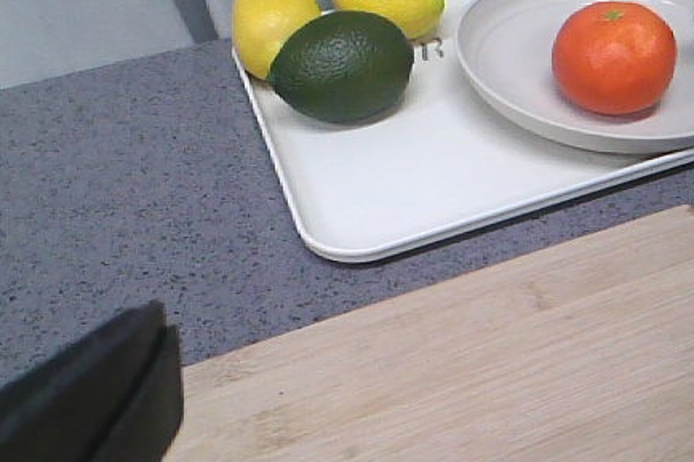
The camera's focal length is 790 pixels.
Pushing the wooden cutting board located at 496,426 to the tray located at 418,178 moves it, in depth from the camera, farther
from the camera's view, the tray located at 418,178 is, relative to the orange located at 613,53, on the left.
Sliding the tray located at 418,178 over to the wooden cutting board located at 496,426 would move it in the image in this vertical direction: down.
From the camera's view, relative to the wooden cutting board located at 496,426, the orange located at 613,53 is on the right.
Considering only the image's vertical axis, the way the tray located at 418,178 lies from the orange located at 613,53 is down.
